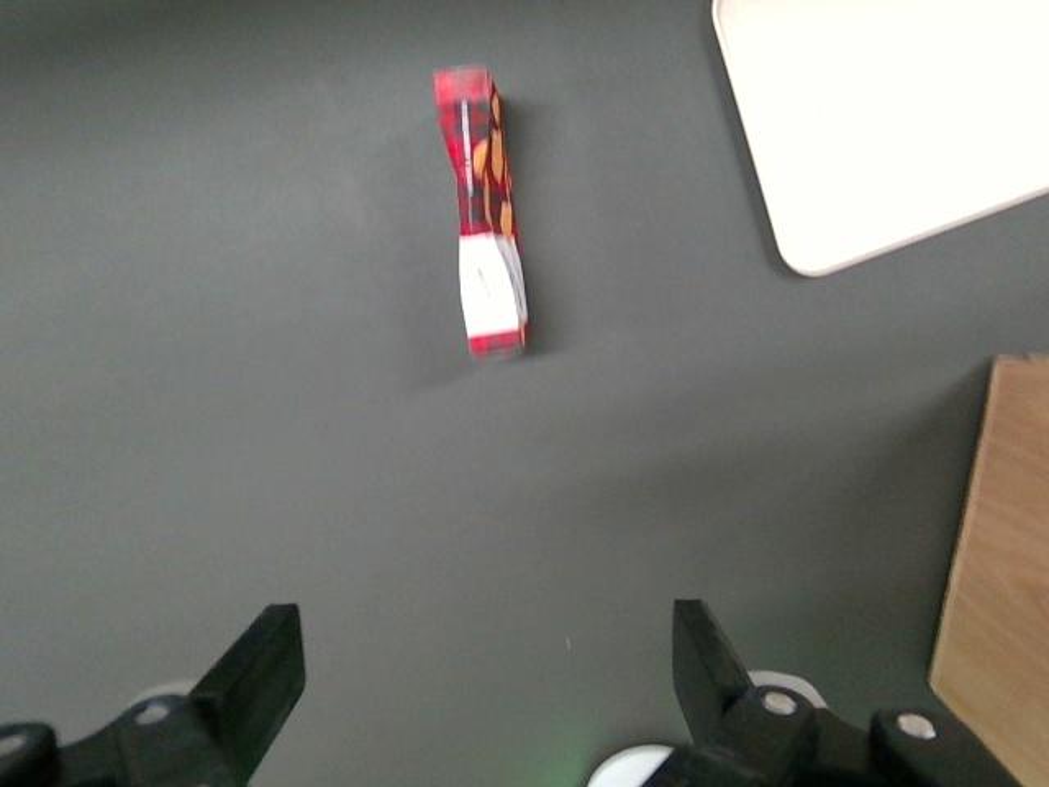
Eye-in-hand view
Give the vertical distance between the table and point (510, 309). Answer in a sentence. It's 0.094 m up.
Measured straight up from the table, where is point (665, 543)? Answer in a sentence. It's 0.000 m up.
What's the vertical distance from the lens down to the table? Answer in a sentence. The camera is at 0.595 m.
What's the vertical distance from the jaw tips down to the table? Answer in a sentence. The tips are 0.447 m up.
